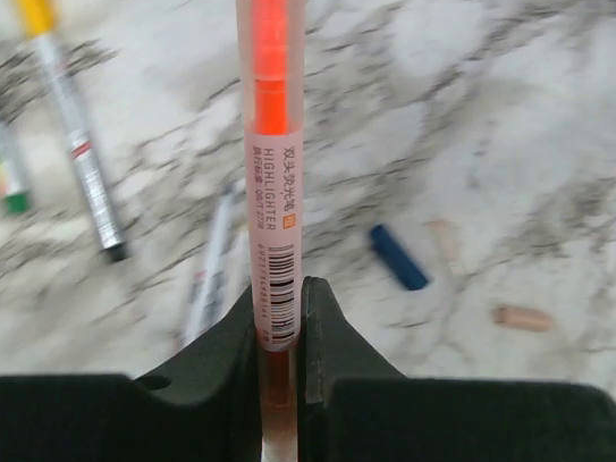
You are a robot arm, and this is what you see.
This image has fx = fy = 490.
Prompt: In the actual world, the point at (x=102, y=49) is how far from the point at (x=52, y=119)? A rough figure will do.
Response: About 40 mm, straight-line.

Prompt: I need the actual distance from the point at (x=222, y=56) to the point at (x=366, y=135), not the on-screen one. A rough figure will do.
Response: It's about 84 mm.

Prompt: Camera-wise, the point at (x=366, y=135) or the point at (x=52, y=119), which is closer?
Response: Closer: the point at (x=52, y=119)

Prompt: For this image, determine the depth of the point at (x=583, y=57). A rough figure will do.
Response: The point at (x=583, y=57) sits about 303 mm away.

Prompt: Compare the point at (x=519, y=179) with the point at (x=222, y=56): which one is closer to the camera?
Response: The nearer one is the point at (x=222, y=56).

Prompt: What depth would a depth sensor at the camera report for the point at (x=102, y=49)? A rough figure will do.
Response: Looks like 226 mm.

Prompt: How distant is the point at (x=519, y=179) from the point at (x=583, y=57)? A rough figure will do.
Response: Straight line: 92 mm.

